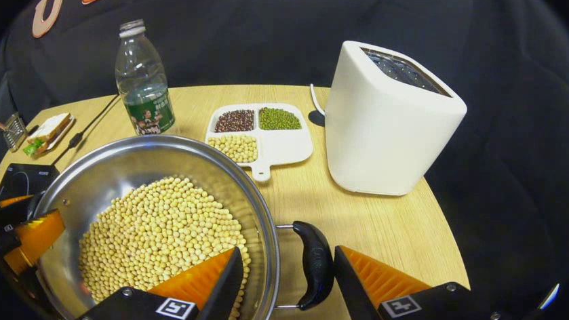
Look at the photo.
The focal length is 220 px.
Prompt: What's the distance from my viewpoint to pixel <213, 51>? No need to be exact. Say it as you would aloud.
Response: Forty-two centimetres.

Prompt: How far off is pixel <372, 137> from pixel <212, 72>? No need to be exact. Say it as you would aloud.
Response: Forty-three centimetres.

Prompt: Order pixel <212, 72> and pixel <399, 58> by distance to the camera: which is closest?
Response: Pixel <399, 58>.

Prompt: Can you tell me whether pixel <359, 188> or pixel <255, 261> is closer to the camera?
Response: Pixel <255, 261>.

